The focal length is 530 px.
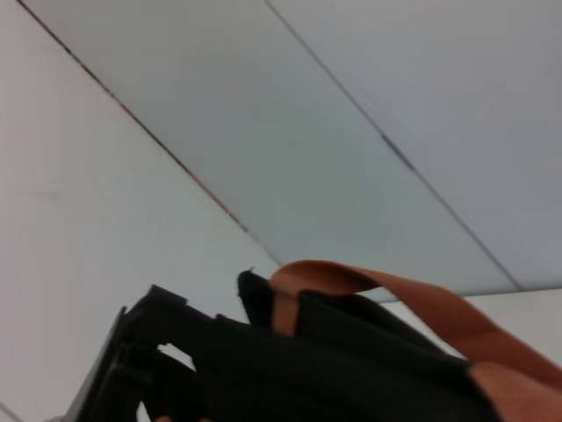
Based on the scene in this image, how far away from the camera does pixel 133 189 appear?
794mm

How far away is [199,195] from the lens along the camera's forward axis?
83.4cm

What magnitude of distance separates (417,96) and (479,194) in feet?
0.363

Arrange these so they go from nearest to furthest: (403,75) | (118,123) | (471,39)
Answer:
(471,39) < (403,75) < (118,123)

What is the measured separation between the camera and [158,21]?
60.6cm

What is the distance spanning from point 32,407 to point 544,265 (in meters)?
0.642

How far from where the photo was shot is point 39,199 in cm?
74.0

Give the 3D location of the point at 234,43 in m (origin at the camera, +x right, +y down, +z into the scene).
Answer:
(-0.054, -0.176, 0.558)

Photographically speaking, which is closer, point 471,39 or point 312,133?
point 471,39

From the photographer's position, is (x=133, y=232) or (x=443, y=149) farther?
(x=133, y=232)

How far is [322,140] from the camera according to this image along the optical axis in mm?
580

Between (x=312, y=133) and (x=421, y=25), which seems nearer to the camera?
(x=421, y=25)

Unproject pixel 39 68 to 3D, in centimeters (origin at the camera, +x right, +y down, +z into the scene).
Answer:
(-34.9, -20.4, 75.8)

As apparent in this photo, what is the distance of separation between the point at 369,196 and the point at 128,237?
0.377 metres

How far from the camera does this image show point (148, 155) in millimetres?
810

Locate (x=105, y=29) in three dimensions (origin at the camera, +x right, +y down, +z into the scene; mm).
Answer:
(-228, -230, 675)

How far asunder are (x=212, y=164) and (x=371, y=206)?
26.1 cm

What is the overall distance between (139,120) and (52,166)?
5.42 inches

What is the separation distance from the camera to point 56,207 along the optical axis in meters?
0.748

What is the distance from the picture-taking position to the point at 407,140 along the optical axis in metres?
0.500

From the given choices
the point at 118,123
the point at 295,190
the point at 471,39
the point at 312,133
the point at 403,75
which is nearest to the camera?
the point at 471,39

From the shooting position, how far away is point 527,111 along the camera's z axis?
39.9 cm

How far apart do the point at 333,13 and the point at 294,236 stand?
1.209ft
